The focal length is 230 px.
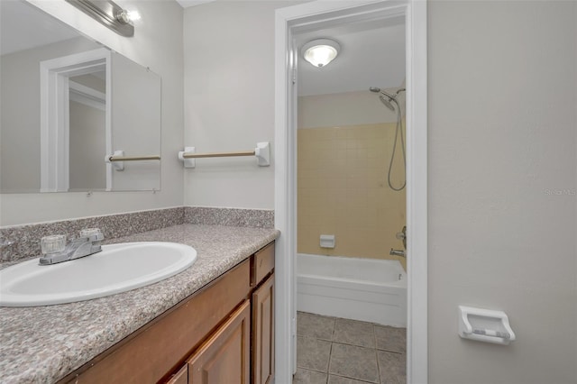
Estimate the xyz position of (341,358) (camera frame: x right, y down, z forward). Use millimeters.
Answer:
(345, 1089, 1483)

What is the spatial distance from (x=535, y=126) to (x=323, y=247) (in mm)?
2117

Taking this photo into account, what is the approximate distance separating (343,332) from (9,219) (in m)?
1.92

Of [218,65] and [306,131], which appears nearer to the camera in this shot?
[218,65]

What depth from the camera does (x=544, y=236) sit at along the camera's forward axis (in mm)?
937

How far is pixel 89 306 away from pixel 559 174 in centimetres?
159

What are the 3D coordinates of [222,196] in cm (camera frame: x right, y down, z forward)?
(-39, 2, 134)

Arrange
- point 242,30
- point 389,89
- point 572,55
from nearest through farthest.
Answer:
point 572,55 < point 242,30 < point 389,89

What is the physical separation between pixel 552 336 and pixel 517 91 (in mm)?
1028

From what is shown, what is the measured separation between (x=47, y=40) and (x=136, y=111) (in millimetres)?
370

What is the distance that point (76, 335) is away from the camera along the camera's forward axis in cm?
34

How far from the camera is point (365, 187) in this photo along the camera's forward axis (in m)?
2.63

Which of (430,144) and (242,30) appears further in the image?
(242,30)

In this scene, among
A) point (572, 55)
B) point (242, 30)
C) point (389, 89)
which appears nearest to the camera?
point (572, 55)

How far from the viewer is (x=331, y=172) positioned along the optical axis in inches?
109

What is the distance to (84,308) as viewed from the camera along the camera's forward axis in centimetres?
42

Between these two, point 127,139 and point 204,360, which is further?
point 127,139

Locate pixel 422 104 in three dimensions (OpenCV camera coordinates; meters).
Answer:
(0.61, -0.40, 1.03)

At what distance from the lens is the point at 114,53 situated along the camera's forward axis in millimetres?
1015

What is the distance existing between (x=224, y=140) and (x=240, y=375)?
3.65ft

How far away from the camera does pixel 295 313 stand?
1.39m

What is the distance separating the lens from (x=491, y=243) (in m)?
0.98

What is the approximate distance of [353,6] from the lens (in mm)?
1115
